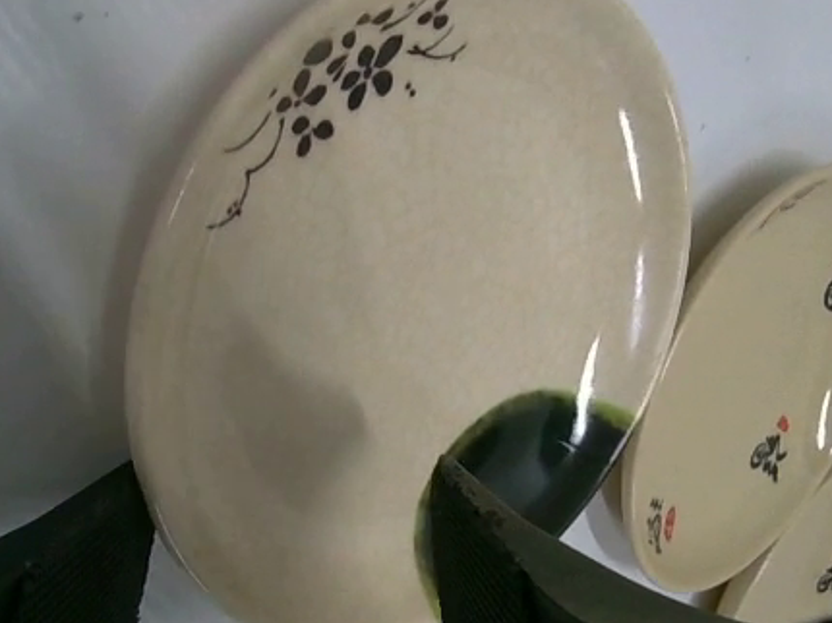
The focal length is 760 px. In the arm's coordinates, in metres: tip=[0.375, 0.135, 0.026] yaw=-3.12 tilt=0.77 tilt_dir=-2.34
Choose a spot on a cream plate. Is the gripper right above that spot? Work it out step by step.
Cream plate: pixel (817, 573)
Where the gripper would land: (256, 445)
Gap right in the image ≈ 0.322 m
Gap up in the image ≈ -0.158 m
Image right, in the arm's axes = (cos(yaw), sin(yaw)) = (cos(-3.12), sin(-3.12)) = (-1.000, -0.022)
Image up, in the arm's axes = (-sin(yaw), cos(yaw)) = (0.022, -1.000)
Move = gap right × image right + gap up × image up = 0.322 × (-1.000, -0.022) + (-0.158) × (0.022, -1.000) = (-0.325, 0.151) m
New position = tip + move = (0.375, 0.135) + (-0.325, 0.151) = (0.050, 0.286) m
Distance to move = √((-0.325)² + 0.151²) = 0.358 m
Lined up (within 0.02 m)? 0.358 ≥ 0.02, so no
